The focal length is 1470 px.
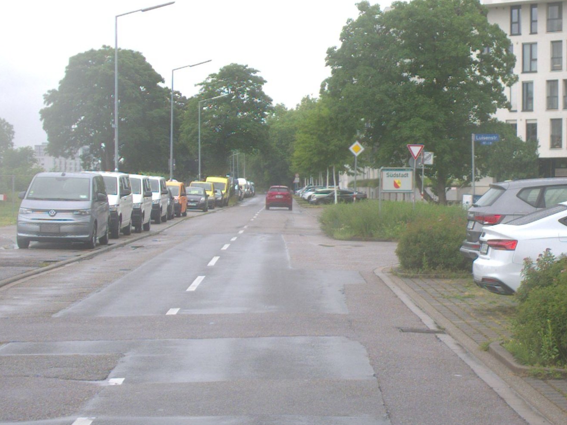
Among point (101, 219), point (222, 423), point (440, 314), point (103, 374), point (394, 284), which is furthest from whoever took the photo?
point (101, 219)

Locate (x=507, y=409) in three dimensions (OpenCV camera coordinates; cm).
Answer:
(159, 138, 1039)

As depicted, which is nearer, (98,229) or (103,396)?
(103,396)

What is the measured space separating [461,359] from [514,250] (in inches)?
165

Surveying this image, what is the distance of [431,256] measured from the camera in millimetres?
24692

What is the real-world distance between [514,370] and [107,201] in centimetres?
2476

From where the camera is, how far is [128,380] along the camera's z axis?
11.7 metres

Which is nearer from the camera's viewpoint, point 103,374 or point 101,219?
point 103,374

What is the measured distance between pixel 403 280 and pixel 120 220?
17.7 m

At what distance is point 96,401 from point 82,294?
388 inches

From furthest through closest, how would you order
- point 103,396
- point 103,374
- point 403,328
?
point 403,328 > point 103,374 > point 103,396

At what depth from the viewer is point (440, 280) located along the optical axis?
2300 centimetres

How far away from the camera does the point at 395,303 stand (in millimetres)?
18965

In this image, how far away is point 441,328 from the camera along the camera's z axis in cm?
1611

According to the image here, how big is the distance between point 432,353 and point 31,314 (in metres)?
5.68

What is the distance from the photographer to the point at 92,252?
31708 mm

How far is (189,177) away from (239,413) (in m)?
64.7

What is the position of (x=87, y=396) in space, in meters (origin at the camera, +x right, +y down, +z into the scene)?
(-1.42, 1.33, 10.72)

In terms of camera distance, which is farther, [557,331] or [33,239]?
[33,239]

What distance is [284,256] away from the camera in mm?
28766

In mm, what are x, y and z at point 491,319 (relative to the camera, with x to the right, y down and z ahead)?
(2362, 1209, 16668)

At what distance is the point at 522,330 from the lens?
15473 millimetres

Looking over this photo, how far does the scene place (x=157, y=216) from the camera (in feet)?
167
